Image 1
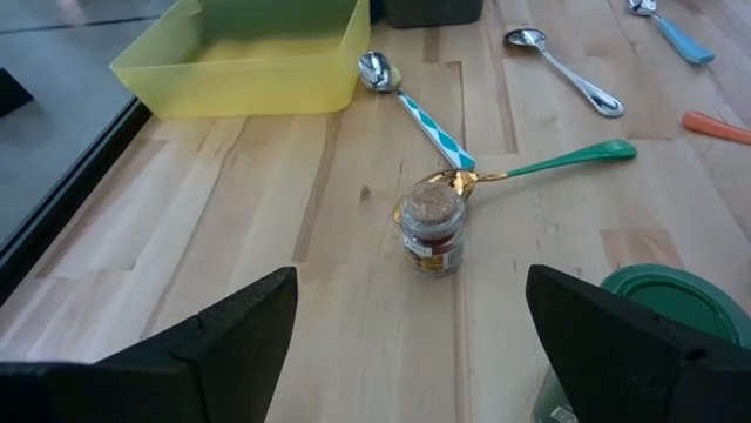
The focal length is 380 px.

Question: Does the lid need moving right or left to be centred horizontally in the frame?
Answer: left

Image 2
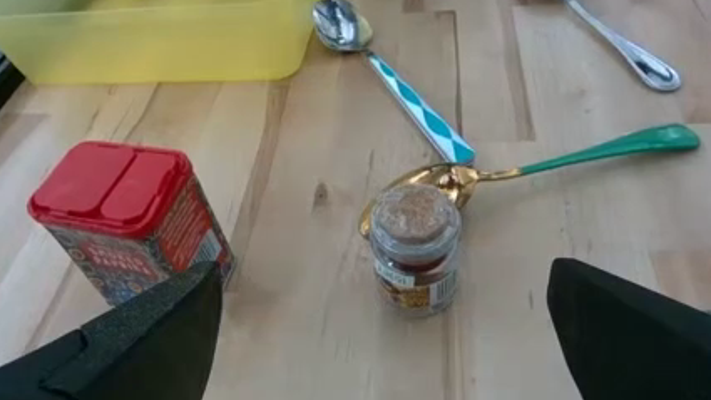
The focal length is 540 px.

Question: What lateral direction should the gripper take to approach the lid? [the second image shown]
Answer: left

